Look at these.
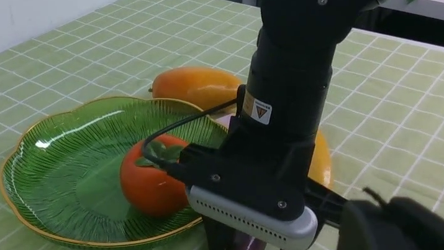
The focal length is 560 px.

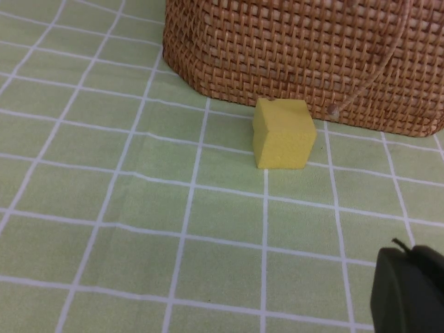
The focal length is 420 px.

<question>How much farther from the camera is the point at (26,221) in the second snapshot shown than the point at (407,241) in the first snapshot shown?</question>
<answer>5.1 inches.</answer>
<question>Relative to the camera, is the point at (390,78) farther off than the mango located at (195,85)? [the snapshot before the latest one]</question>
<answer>Yes.</answer>
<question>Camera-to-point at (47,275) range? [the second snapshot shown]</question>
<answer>About 8.4 inches.</answer>
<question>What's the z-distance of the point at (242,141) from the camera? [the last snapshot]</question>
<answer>About 12.5 inches.</answer>
